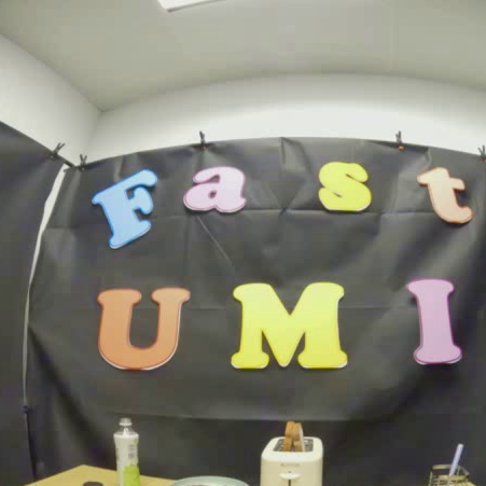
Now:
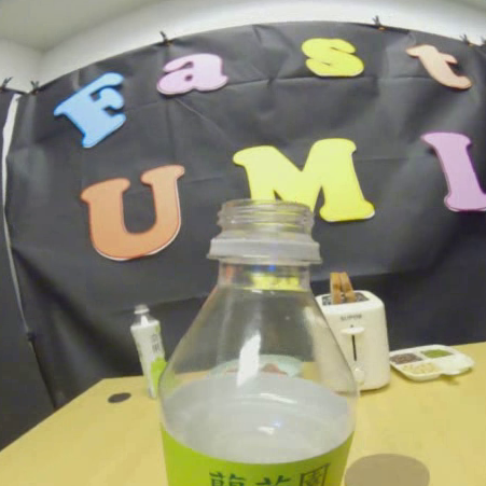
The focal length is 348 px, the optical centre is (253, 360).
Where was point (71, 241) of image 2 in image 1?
[81, 338]
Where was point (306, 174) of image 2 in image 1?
[293, 318]
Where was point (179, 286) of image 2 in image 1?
[163, 403]
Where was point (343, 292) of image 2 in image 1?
[292, 440]
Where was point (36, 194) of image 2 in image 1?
[60, 281]
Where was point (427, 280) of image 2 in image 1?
[383, 428]
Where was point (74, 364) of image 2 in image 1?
[60, 446]
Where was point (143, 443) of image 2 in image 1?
out of view
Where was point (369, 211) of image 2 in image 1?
[342, 361]
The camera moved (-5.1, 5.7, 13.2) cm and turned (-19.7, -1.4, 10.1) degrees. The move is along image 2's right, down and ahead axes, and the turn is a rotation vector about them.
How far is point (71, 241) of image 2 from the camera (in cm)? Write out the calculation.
Match in image 1: (81, 338)
Lens distortion: too large to triangulate
Depth ~ 81.7 cm
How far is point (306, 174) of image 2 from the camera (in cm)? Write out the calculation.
Match in image 1: (293, 318)
Lens distortion: too large to triangulate
Depth ~ 75.7 cm
